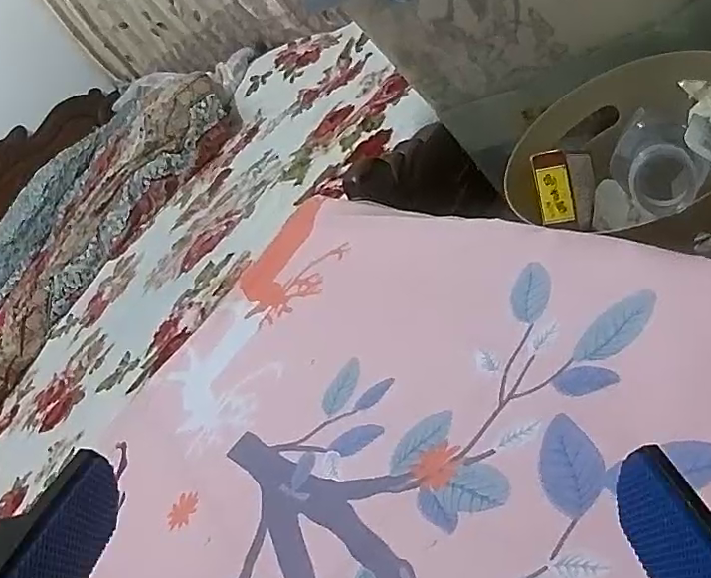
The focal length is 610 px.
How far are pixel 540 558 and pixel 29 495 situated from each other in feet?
2.79

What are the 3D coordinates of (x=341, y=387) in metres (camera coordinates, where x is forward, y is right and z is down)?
(0.385, -0.009, 0.062)

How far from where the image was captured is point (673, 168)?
1.030 ft

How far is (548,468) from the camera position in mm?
247

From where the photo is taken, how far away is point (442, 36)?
1.911ft

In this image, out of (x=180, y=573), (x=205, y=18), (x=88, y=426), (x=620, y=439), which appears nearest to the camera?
(x=620, y=439)

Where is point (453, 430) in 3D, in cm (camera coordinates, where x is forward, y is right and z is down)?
(29.8, 4.9, 7.0)

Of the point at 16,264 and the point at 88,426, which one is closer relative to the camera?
the point at 88,426

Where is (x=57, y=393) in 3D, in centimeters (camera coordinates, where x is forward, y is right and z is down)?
(107.7, -57.7, 20.1)

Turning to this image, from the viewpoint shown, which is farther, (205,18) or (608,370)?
(205,18)

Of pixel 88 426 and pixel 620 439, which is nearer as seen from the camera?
pixel 620 439

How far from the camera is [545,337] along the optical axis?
0.990ft

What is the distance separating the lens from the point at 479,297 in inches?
14.11

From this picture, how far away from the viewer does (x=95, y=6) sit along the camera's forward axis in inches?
81.51

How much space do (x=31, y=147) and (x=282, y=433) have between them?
91.08 inches

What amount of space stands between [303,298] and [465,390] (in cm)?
23.0

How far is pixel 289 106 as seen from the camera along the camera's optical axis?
1415 mm

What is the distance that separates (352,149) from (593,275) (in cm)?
63.9

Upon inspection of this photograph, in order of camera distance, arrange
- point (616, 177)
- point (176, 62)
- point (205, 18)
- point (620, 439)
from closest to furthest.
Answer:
point (620, 439)
point (616, 177)
point (205, 18)
point (176, 62)

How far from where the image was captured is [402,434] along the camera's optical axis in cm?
31.9

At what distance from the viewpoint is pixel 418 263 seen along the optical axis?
0.43m

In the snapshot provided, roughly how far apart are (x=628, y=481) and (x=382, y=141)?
78.7 centimetres

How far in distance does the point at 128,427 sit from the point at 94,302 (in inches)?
34.85
